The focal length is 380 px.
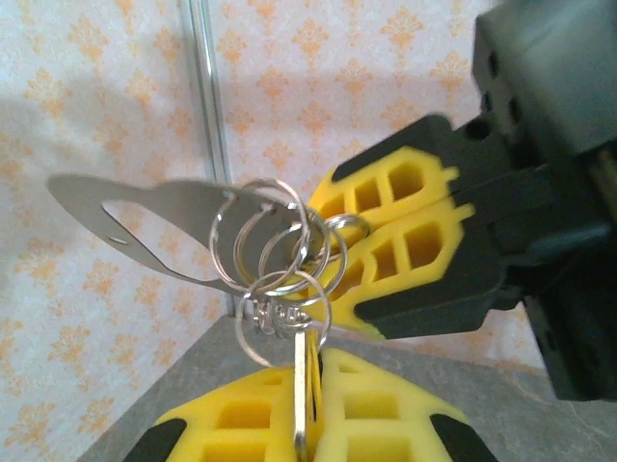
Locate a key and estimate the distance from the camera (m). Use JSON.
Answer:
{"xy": [305, 399], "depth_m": 0.065}

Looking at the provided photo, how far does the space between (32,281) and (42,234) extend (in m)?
0.057

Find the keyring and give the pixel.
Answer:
(280, 255)

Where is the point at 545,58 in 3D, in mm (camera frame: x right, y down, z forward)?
(59, -43, 92)

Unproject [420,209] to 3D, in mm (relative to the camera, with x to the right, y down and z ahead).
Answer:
(31, -6, 99)

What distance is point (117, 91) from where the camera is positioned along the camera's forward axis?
1.722ft

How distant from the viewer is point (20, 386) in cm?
44.1

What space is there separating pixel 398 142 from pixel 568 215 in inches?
1.85

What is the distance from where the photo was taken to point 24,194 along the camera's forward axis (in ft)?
1.401

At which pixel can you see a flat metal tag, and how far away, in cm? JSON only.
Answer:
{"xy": [144, 220], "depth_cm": 59.3}

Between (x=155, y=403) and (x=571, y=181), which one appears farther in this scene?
(x=155, y=403)

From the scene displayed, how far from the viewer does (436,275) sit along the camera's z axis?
0.091 m

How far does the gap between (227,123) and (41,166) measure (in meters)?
0.331

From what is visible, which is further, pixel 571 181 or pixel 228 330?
pixel 228 330

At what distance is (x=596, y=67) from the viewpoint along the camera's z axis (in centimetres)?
8.7

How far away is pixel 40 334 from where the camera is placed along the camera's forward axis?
458mm

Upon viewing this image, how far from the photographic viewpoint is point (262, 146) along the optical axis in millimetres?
691

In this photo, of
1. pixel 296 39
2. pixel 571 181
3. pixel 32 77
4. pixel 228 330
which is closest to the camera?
pixel 571 181

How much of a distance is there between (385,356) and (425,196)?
629 mm

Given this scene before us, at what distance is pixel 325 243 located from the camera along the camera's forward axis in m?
0.101
